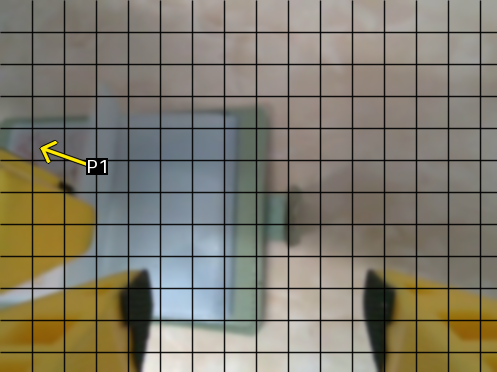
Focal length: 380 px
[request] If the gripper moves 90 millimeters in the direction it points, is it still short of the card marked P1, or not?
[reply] yes
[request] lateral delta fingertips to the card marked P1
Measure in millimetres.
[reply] left 119 millimeters
